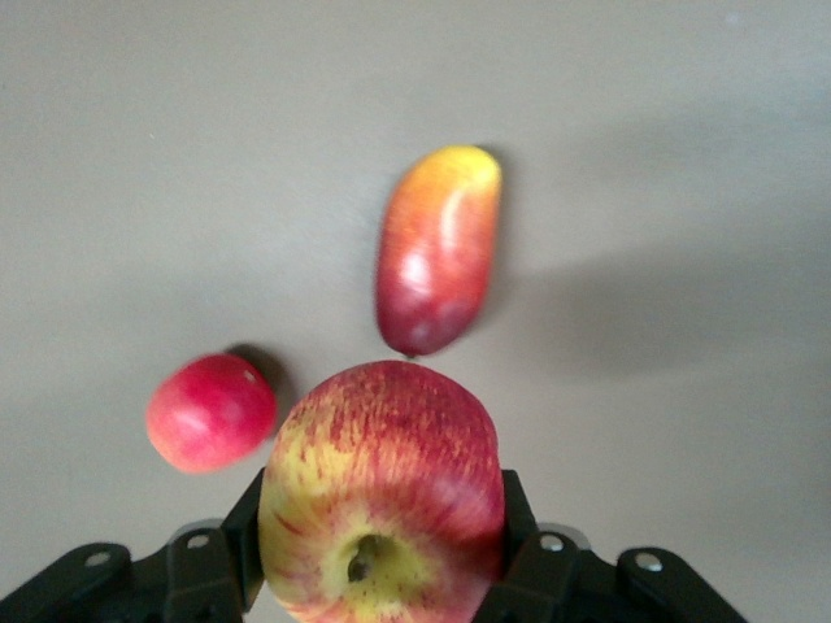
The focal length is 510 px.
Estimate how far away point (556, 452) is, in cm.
32.9
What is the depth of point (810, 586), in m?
0.316
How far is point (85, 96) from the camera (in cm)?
33.9
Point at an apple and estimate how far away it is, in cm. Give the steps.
Pixel: (382, 513)
Edge pixels: (261, 491), (503, 491)
Apparent span = 503 − 261 = 242 px
Physical span ≈ 6.0 cm
Depth = focal length × physical span / apparent span = 510 × 6.0 / 242 = 12.6 cm
